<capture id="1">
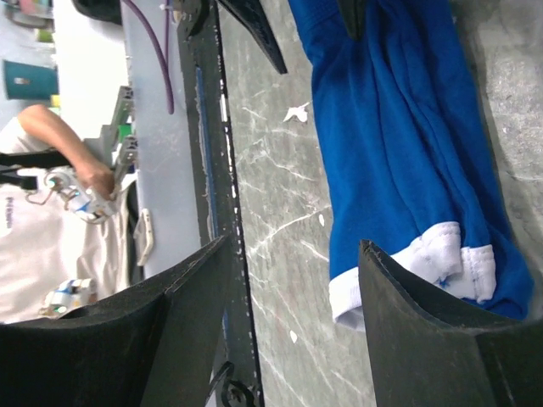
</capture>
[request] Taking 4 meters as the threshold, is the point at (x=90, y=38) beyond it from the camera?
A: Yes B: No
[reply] B
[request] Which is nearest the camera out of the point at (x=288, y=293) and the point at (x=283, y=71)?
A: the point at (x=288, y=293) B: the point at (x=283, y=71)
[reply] B
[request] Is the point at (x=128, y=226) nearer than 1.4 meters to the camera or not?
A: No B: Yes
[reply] B
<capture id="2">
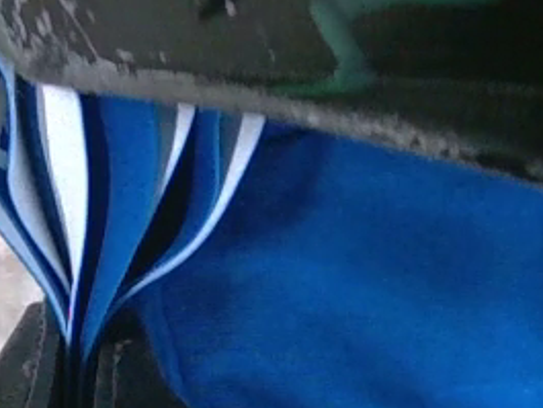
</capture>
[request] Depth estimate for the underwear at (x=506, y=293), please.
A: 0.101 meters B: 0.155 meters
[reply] B
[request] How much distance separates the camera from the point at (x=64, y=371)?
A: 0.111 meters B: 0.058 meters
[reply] A
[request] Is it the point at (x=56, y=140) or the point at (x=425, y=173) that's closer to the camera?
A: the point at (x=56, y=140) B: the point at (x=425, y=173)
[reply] A
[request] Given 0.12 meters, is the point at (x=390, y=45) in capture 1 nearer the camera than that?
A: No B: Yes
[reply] A
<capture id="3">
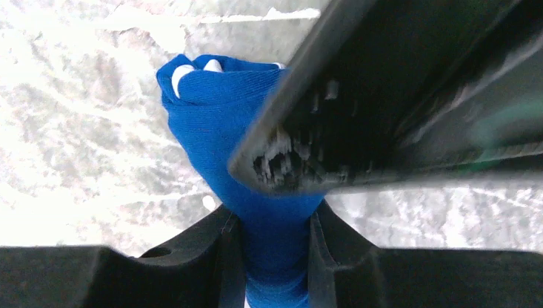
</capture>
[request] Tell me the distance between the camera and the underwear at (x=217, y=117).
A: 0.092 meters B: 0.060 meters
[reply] A
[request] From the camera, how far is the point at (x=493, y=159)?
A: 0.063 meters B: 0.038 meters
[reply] A
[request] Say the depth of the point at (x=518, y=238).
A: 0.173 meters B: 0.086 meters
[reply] A
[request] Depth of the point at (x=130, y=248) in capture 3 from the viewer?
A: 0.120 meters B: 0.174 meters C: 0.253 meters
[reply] B
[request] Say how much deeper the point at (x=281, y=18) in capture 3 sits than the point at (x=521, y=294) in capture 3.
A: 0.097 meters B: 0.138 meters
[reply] A
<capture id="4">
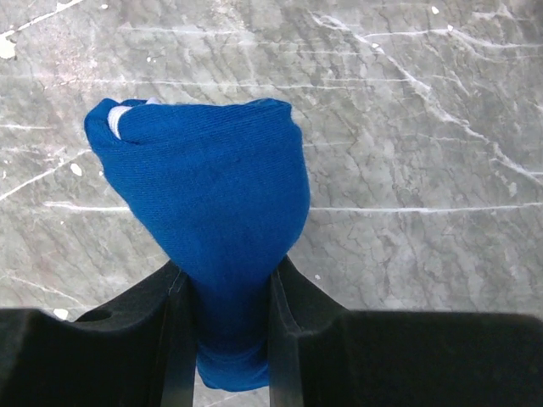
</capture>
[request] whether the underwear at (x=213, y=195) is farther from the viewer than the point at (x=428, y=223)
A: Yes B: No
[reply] B
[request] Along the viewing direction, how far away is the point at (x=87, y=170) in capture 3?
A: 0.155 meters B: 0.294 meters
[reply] A
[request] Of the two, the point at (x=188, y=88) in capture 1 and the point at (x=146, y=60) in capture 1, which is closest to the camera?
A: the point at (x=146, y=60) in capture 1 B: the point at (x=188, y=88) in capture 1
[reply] B
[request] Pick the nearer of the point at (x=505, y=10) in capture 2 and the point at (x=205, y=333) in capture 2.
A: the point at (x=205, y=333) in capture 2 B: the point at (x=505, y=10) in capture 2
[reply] B
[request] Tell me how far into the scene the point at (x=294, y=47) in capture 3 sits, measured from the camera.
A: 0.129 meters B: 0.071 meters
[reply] A
